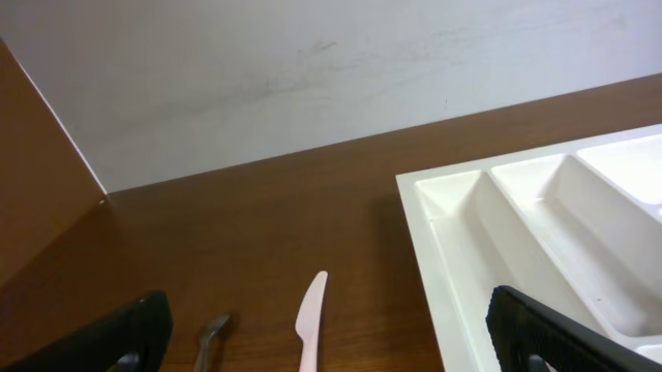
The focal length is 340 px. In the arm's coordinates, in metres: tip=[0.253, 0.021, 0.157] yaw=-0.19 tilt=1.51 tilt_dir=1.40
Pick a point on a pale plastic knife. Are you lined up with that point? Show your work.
Pale plastic knife: pixel (306, 326)
Going straight down, the gripper lands: below the picture
Error right in the picture ≈ -0.062 m
Error up in the picture ≈ 0.126 m
Picture right, in the arm's axes = (cos(yaw), sin(yaw)) = (cos(-0.19), sin(-0.19)) = (0.982, -0.189)
Picture up, in the arm's axes = (-sin(yaw), cos(yaw)) = (0.189, 0.982)
Move = error right × picture right + error up × picture up = -0.062 × (0.982, -0.189) + 0.126 × (0.189, 0.982) = (-0.037, 0.135) m
Target = tip + move = (0.253, 0.021) + (-0.037, 0.135) = (0.216, 0.156) m
Distance to move = √((-0.037)² + 0.135²) = 0.140 m
Lined up (within 0.02 m)? 0.140 ≥ 0.02, so no
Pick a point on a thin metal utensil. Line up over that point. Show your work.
Thin metal utensil: pixel (212, 327)
Going straight down, the gripper lands: below the picture
Error right in the picture ≈ -0.151 m
Error up in the picture ≈ 0.136 m
Picture right, in the arm's axes = (cos(yaw), sin(yaw)) = (cos(-0.19), sin(-0.19)) = (0.982, -0.189)
Picture up, in the arm's axes = (-sin(yaw), cos(yaw)) = (0.189, 0.982)
Move = error right × picture right + error up × picture up = -0.151 × (0.982, -0.189) + 0.136 × (0.189, 0.982) = (-0.123, 0.162) m
Target = tip + move = (0.253, 0.021) + (-0.123, 0.162) = (0.130, 0.183) m
Distance to move = √((-0.123)² + 0.162²) = 0.203 m
Lined up already (within 0.02 m)? 0.203 ≥ 0.02, so no
